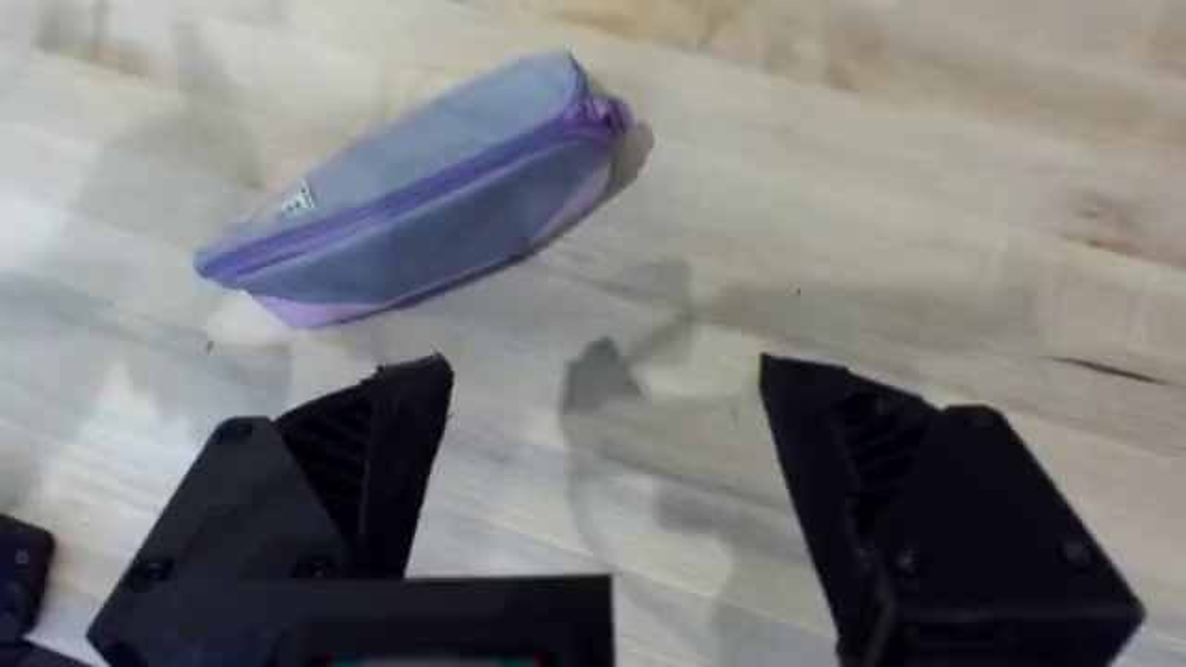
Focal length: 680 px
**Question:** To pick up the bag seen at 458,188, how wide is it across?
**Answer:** 8.5 centimeters wide.

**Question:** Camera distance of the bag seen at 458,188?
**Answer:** It's 29.7 centimeters away.

